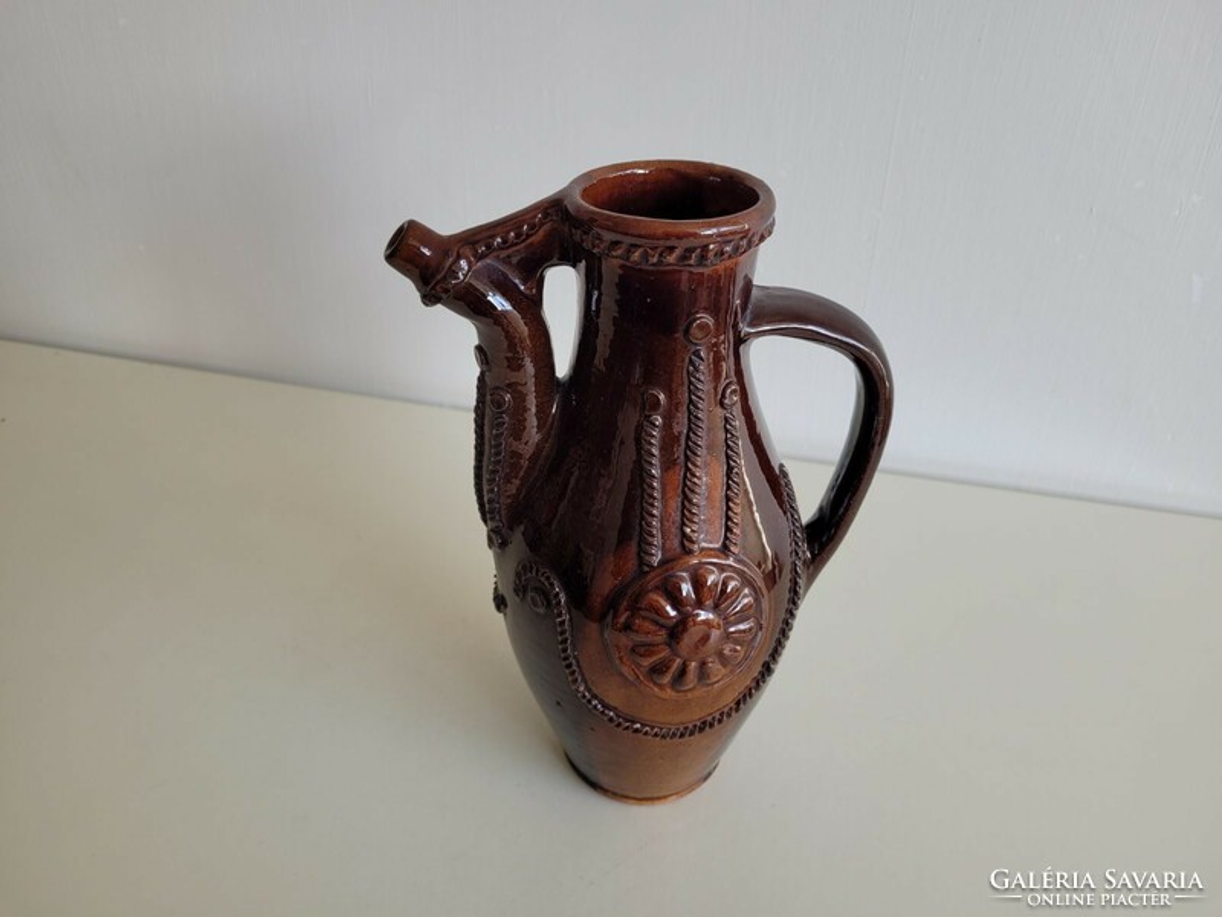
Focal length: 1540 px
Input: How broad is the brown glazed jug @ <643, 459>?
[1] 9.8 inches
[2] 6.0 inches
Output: 2
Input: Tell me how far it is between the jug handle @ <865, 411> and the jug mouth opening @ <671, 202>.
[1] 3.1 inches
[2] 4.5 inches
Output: 2
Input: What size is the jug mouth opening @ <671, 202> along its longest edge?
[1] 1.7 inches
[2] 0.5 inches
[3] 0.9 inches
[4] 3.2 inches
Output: 4
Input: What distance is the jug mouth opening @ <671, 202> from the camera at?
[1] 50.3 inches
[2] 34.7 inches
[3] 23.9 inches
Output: 3
